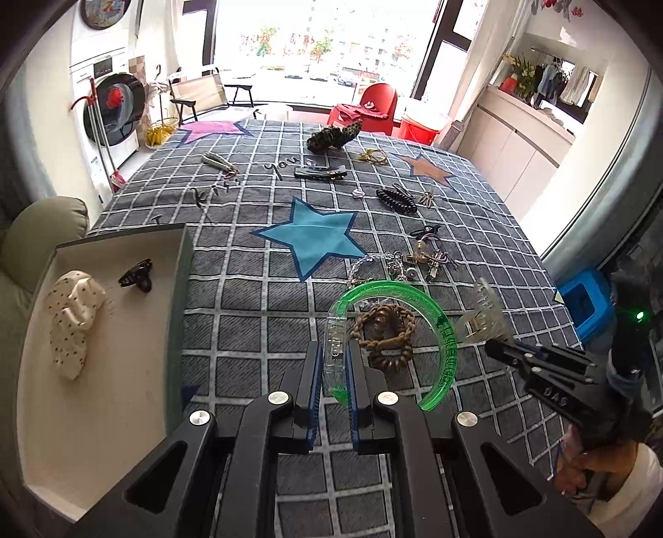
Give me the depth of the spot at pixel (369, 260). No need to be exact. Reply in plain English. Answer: From where the picture was taken, the spot at pixel (369, 260) is about 283 mm away.
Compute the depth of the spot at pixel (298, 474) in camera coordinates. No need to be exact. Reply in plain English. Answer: The camera's distance to the spot at pixel (298, 474) comes out to 147 mm.
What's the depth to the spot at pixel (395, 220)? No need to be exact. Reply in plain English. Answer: The distance between the lens and the spot at pixel (395, 220) is 337 mm.
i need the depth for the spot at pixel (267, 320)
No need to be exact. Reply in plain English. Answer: The depth at the spot at pixel (267, 320) is 218 mm.
